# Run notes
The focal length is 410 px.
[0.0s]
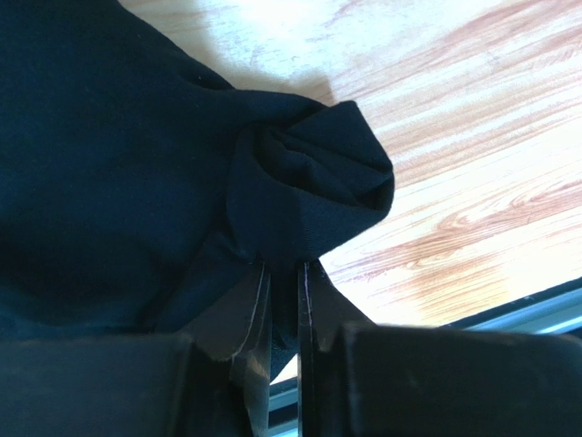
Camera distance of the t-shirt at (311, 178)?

14.1 centimetres.

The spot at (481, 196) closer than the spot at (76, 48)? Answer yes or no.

No.

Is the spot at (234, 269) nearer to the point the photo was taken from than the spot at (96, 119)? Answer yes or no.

No.

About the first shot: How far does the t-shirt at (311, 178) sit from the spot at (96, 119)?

7.3 centimetres.

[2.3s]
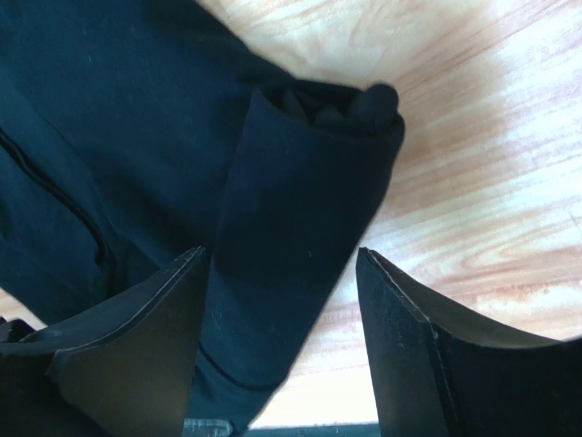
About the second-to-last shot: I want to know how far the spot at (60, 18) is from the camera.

11.5 centimetres.

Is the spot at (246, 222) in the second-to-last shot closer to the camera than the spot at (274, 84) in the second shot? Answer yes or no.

Yes.

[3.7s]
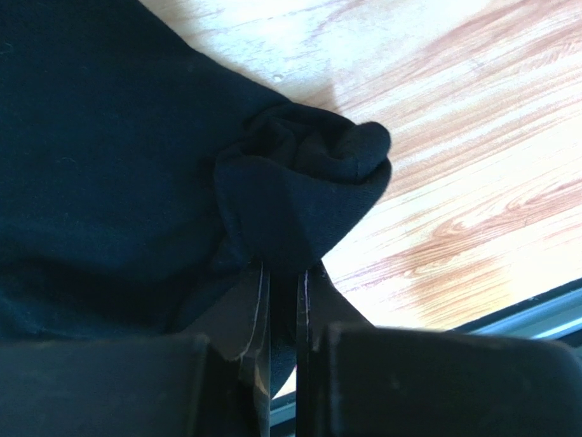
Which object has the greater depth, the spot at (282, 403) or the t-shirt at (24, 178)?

The spot at (282, 403).

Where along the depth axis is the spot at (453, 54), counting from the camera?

15.3 centimetres.

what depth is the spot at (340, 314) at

8.8 centimetres.

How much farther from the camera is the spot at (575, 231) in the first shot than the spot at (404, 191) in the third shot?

4.4 centimetres.

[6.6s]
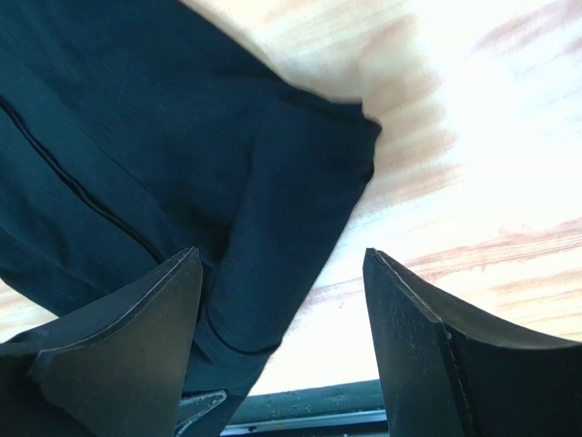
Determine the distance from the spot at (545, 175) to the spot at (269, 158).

13.0 centimetres.

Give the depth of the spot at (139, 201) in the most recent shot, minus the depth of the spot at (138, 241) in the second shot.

3.7 centimetres.

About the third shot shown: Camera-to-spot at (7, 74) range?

11.8 centimetres.

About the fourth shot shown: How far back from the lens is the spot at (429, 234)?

21.7 centimetres.

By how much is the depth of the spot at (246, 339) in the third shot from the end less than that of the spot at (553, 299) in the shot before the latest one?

6.9 centimetres.

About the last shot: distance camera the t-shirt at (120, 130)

24.6 centimetres.

